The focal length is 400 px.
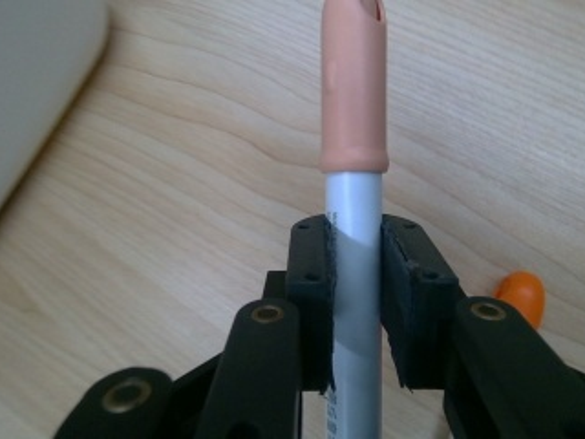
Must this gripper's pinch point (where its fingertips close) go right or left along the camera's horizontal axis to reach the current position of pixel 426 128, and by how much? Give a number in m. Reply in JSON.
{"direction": "right", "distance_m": 0.036}

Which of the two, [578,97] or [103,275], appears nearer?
[578,97]

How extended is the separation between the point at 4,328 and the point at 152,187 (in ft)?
0.288

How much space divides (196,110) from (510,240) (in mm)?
135

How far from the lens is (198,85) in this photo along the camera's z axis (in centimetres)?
17.2

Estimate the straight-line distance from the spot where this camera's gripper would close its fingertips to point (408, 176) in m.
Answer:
0.053

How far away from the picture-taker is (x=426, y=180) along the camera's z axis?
0.149m

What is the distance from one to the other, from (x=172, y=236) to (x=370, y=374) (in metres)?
0.105

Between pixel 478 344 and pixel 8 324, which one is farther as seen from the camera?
pixel 8 324

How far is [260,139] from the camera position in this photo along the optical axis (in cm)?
16.4

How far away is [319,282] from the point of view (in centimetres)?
7.3

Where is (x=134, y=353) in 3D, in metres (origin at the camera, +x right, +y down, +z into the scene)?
(-0.063, 0.054, 0.165)

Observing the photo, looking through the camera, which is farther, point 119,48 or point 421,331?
point 119,48

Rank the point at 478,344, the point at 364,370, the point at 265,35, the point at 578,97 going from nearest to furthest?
the point at 478,344
the point at 364,370
the point at 578,97
the point at 265,35

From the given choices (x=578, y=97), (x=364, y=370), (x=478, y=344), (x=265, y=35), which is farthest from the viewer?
(x=265, y=35)

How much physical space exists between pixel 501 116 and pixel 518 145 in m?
0.013

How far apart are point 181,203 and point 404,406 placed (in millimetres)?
117

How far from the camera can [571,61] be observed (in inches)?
5.62

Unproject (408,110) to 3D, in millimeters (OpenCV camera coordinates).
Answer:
(46, -43, 153)

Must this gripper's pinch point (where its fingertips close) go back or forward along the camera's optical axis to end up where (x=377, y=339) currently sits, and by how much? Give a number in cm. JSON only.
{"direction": "back", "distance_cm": 2.0}

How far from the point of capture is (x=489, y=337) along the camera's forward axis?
0.061 meters

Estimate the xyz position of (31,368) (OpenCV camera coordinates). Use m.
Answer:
(-0.108, 0.062, 0.172)

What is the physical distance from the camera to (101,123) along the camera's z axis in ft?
0.588

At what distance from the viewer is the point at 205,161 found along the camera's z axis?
0.168 m

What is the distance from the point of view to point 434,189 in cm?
14.8

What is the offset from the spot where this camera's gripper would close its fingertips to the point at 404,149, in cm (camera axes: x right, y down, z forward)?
(2.7, -3.4, 4.0)

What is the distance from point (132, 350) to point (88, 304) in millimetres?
27
